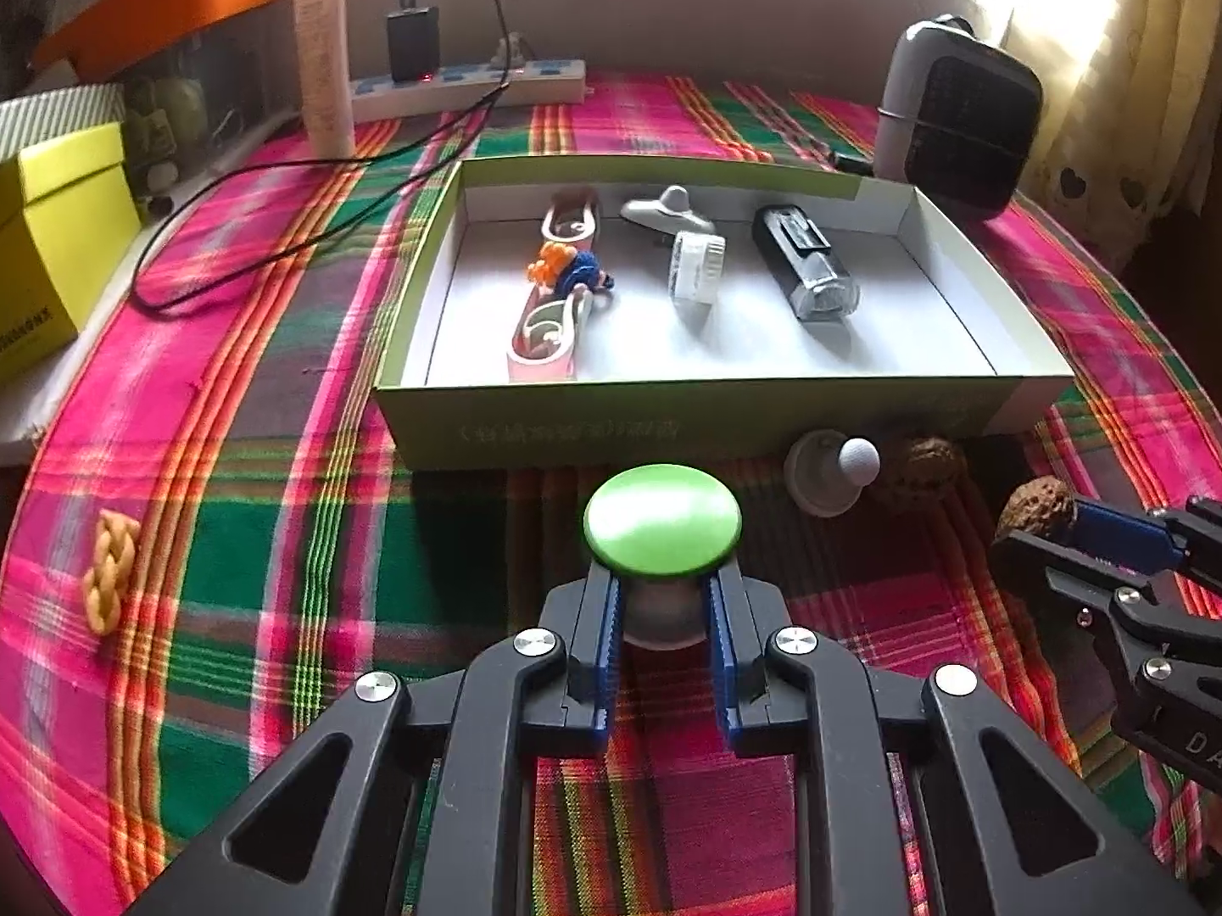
Taking image rows numbered from the bottom, is the row of the power strip minus the row of the green-topped knob positive or negative?
(A) negative (B) positive
(B)
Is the left half of the image free of the part of the box located at (941,349)?
(A) yes (B) no
(A)
Suppose two grippers wait at opposite side edges of the image. Which one, left or right, has the shorter reach to the box located at (941,349)?
(A) left (B) right
(B)
